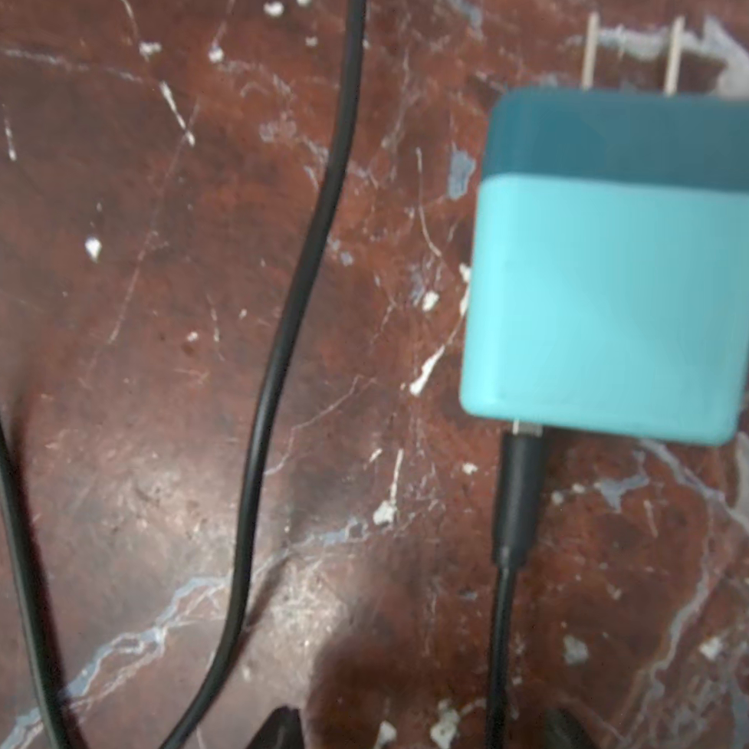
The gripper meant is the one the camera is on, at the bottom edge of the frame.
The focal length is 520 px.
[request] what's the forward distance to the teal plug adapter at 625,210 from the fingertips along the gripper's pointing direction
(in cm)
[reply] 1.9 centimeters.
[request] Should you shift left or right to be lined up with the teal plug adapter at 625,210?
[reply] Right.
